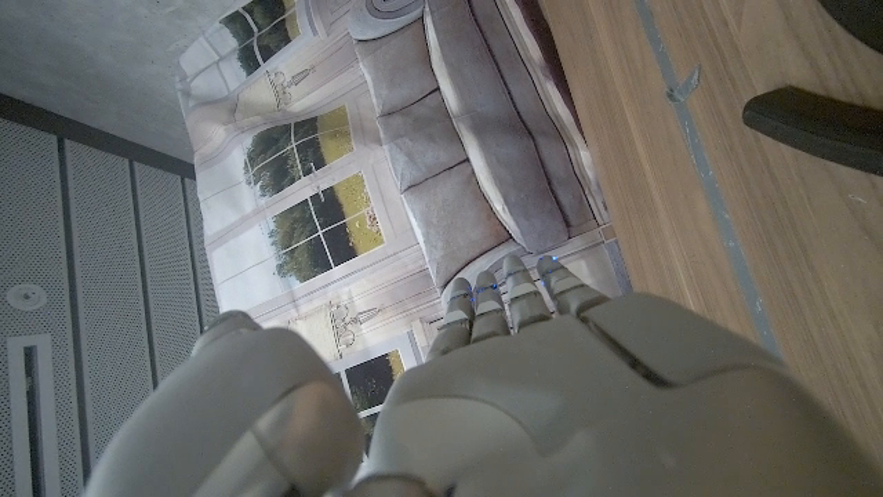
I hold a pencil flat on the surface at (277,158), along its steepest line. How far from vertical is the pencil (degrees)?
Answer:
1 deg.
